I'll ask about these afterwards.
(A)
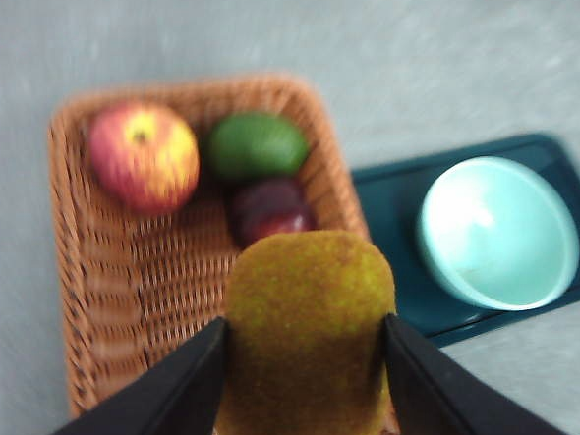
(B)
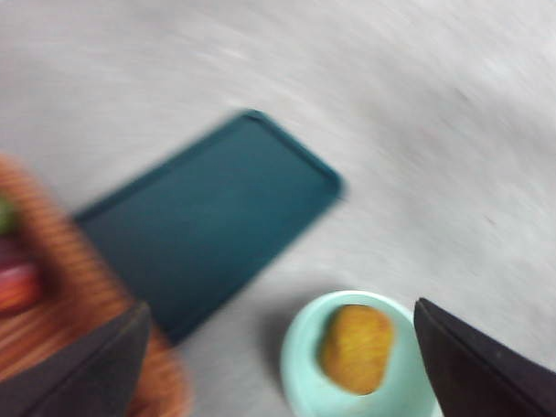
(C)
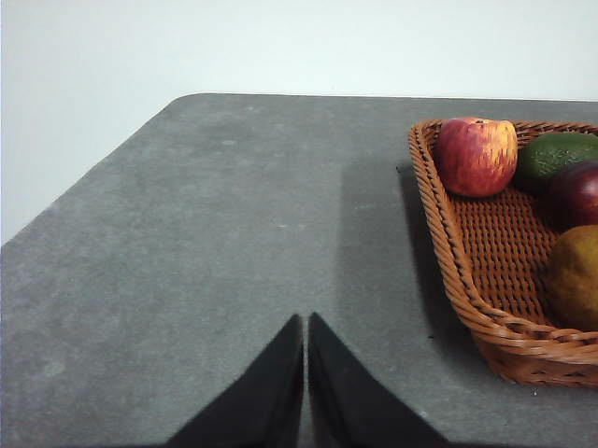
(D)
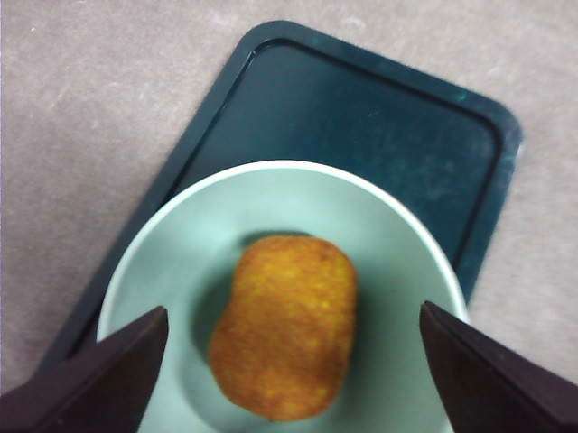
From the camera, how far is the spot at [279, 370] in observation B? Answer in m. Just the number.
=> 0.36
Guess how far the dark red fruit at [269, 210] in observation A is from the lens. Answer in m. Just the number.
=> 0.30
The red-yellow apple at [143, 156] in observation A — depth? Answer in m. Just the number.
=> 0.29
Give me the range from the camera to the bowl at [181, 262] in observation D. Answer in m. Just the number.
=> 0.17
